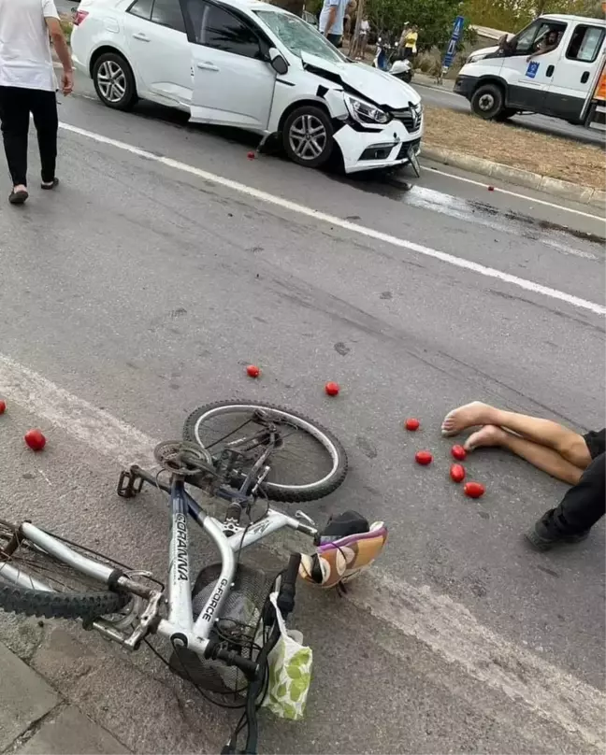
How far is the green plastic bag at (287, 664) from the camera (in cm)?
201.6
